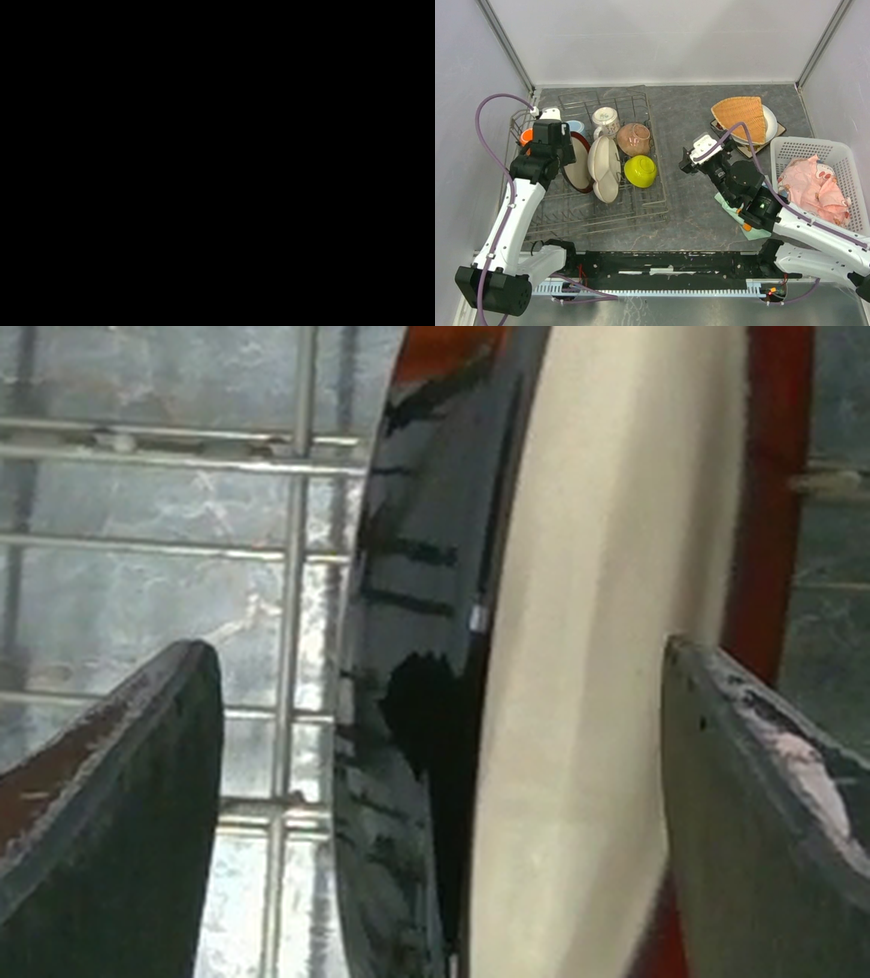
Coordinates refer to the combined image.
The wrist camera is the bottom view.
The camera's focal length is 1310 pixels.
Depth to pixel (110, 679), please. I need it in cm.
Approximately 36.2 cm
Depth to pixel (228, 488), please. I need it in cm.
Approximately 35.5 cm
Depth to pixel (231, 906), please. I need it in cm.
Approximately 36.7 cm
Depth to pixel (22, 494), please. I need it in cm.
Approximately 35.9 cm
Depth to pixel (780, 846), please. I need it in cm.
Approximately 9.7 cm
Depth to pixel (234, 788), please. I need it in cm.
Approximately 36.3 cm
